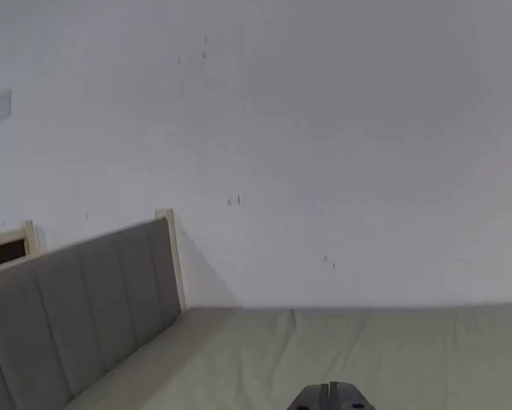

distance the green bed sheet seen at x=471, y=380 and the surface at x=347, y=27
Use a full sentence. The vector from the green bed sheet seen at x=471, y=380 to the surface at x=347, y=27 has a length of 112.0 cm.
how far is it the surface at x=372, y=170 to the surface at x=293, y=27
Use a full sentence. A string stretched from the surface at x=372, y=170 to the surface at x=293, y=27 would measure 56.7 cm.
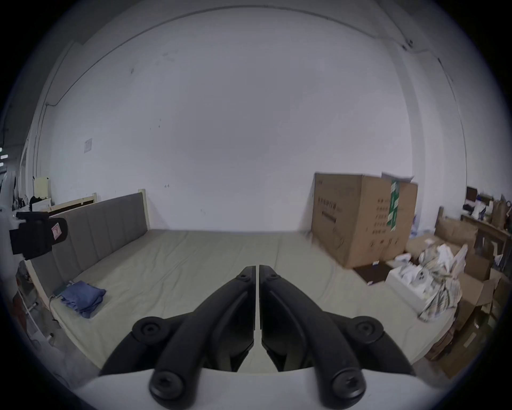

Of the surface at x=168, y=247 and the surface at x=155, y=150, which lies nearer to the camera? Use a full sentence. Checking the surface at x=168, y=247 against the surface at x=155, y=150, the one with less depth is the surface at x=168, y=247.
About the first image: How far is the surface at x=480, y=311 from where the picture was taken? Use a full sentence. The distance from the camera to the surface at x=480, y=311 is 97.5 cm.
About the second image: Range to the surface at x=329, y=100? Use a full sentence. Looking through the camera, the surface at x=329, y=100 is about 102.3 cm away.
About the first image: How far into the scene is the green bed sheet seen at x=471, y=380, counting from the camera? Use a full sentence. Relative to the camera, the green bed sheet seen at x=471, y=380 sits at a depth of 62.8 cm.
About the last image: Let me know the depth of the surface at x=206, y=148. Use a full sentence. Seen from the camera, the surface at x=206, y=148 lies at a depth of 111.6 cm.
